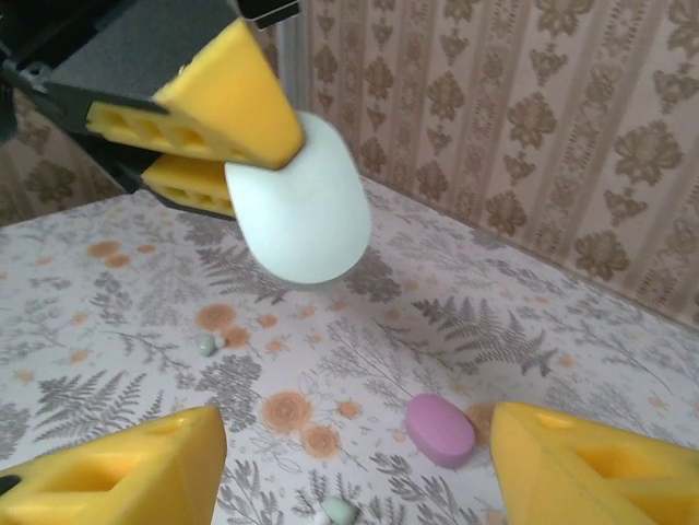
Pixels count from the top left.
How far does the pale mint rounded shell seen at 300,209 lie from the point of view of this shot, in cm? About 12.8 centimetres
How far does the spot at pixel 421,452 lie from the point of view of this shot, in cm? About 34.0 centimetres
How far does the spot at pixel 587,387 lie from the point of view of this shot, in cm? About 39.8 centimetres
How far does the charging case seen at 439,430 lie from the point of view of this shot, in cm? About 32.9 centimetres
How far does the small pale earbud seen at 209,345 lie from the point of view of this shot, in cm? About 40.9 centimetres
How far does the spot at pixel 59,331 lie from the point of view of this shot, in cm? About 43.1 centimetres
